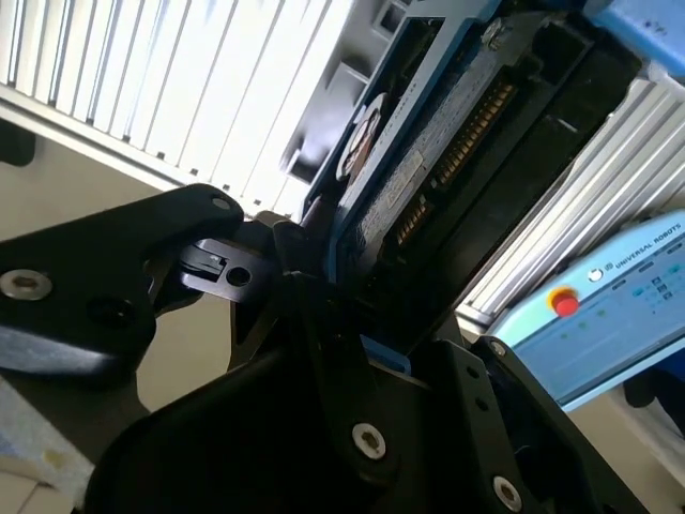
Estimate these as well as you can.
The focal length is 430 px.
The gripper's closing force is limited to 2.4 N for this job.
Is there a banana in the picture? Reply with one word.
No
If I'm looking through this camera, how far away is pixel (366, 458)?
63 millimeters.
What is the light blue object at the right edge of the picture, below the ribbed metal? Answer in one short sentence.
It is a Universal Robots teach pendant.
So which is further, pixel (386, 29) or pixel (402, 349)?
Pixel (386, 29).
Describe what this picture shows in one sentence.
A black robot gripper is close to a dark device with a blue frame and rows of gold-coloured contacts, with ribbed metal panels and a light blue Universal Robots teach pendant behind it.
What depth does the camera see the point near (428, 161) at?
104 millimeters.
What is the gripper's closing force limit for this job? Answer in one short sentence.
The closing force limit is 2.4 N.
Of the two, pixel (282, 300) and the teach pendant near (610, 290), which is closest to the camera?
Pixel (282, 300).
